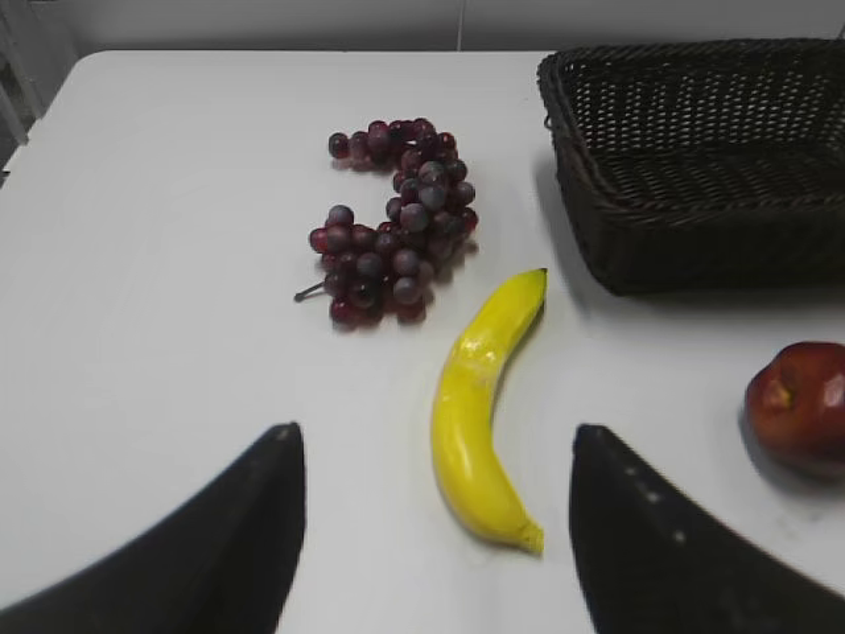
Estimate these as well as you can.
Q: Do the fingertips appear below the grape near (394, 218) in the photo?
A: yes
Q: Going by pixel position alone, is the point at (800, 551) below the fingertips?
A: yes
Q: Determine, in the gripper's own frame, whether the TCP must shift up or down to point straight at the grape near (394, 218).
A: down
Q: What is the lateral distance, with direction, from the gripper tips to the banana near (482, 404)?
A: 1.2 inches to the right
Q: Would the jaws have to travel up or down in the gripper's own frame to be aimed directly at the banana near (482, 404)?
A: down
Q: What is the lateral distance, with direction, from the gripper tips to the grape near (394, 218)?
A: 1.0 inches to the left
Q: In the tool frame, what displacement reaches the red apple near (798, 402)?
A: 7.7 inches to the right / 4.1 inches down / 8.2 inches forward
